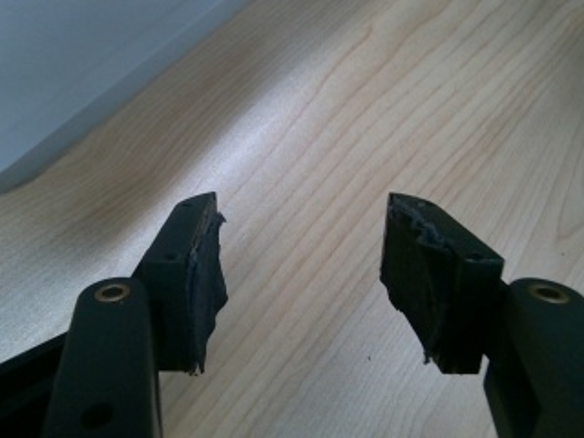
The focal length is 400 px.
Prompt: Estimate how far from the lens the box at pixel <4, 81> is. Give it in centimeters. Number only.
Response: 13

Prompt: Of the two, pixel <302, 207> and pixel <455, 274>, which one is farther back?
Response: pixel <302, 207>

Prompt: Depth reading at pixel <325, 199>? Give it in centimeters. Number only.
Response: 16

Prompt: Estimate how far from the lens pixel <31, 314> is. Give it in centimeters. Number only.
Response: 12

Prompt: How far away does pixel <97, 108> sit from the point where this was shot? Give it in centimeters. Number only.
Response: 14

